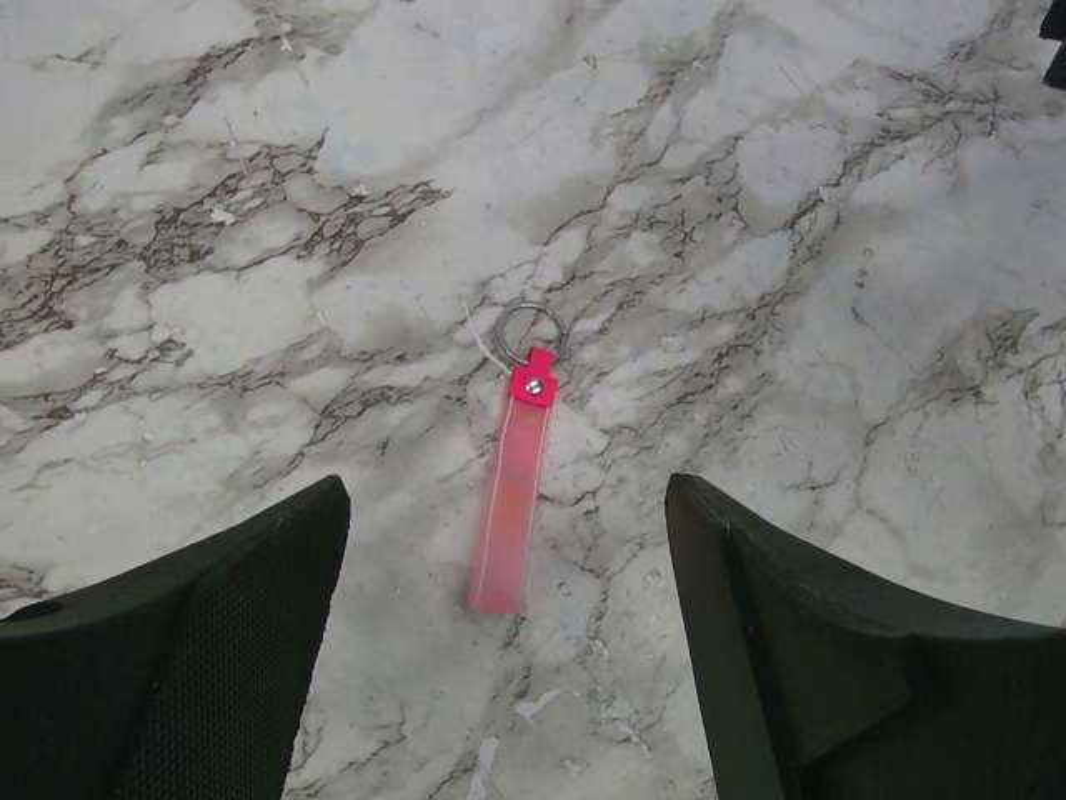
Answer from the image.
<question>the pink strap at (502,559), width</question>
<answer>about 0.6 in</answer>
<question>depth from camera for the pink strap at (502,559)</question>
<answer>about 9.1 in</answer>
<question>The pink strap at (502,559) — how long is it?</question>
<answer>about 4.0 in</answer>
